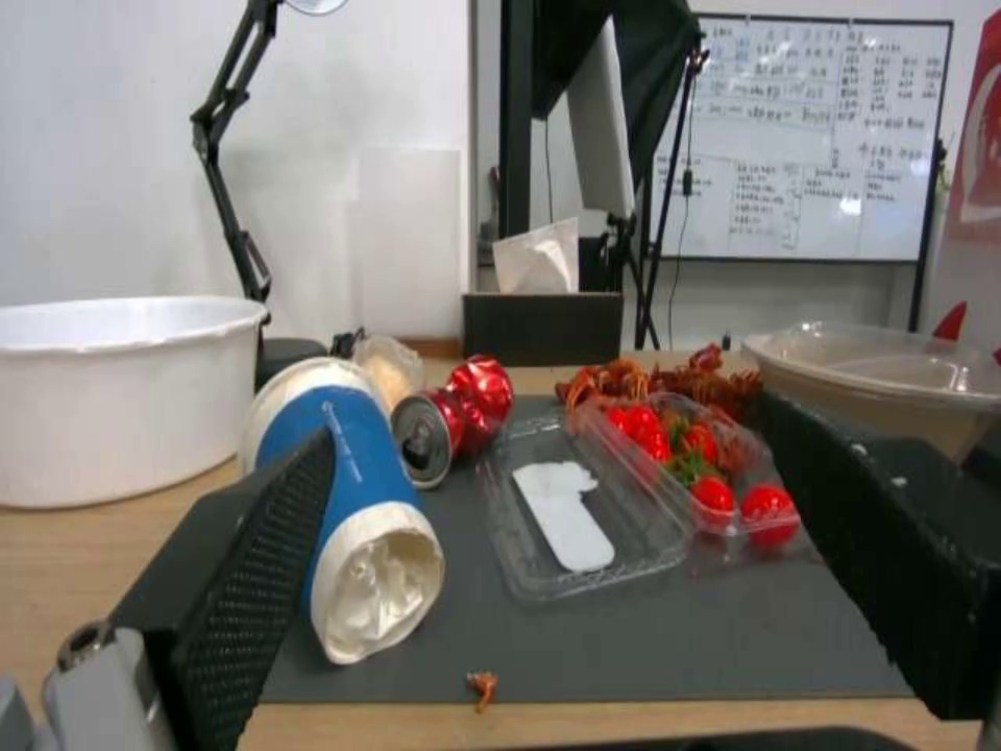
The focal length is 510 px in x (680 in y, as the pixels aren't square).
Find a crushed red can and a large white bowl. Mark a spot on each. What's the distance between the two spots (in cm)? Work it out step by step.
Crushed red can: pixel (443, 424), depth ≈ 36.3 cm
Large white bowl: pixel (126, 394), depth ≈ 34.3 cm
Offset across the image ≈ 21.4 cm
Depth offset = 36.3 - 34.3 = 2.0 cm
Distance = √(offset across the image² + depth offset²) = √(21.4² + 2.0²) = 21.5 cm
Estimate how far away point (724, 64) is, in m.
2.410
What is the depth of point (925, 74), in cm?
243.7
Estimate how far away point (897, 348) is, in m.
0.454
